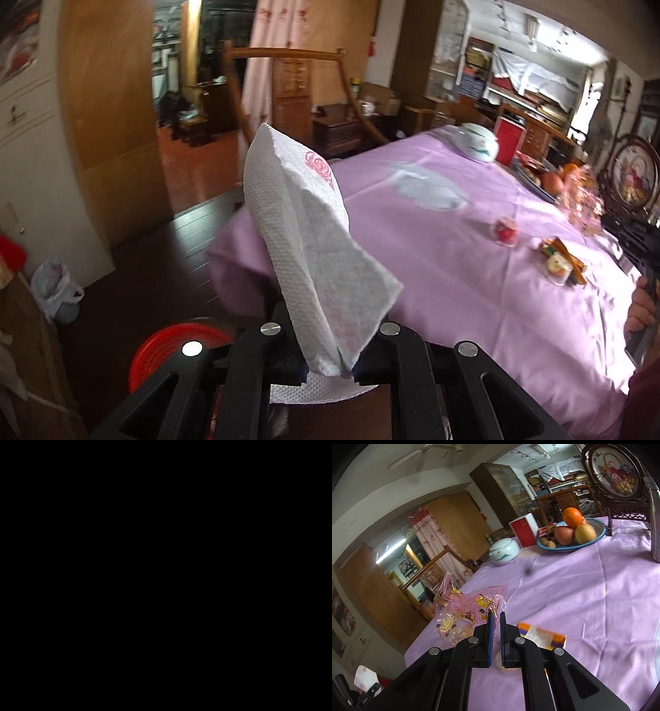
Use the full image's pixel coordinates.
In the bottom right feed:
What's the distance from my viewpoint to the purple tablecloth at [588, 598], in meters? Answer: 0.200m
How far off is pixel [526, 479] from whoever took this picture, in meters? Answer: 3.617m
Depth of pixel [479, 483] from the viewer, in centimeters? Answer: 187.7cm
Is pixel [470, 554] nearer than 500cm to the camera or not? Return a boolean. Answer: true
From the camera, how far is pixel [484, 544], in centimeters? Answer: 241.4cm
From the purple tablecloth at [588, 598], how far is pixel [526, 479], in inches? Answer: 215.1in
